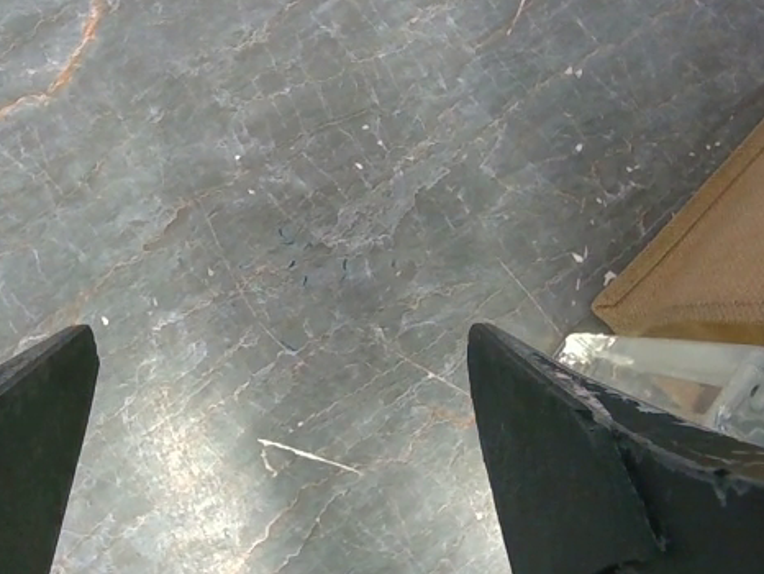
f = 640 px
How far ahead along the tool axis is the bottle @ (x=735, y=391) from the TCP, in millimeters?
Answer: About 40 millimeters
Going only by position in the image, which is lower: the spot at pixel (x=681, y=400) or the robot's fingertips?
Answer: The spot at pixel (x=681, y=400)
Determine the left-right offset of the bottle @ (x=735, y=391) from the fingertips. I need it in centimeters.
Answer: Right 18.6 centimeters
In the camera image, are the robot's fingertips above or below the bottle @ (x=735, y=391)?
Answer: Above
